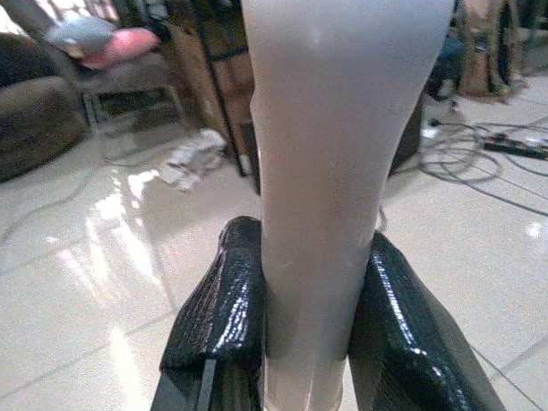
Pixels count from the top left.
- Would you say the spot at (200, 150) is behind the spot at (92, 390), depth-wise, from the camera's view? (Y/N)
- Y
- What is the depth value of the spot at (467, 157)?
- 1.186 metres
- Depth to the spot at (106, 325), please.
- 0.941 metres
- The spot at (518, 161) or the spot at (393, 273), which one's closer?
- the spot at (393, 273)
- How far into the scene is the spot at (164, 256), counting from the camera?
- 1.105 metres
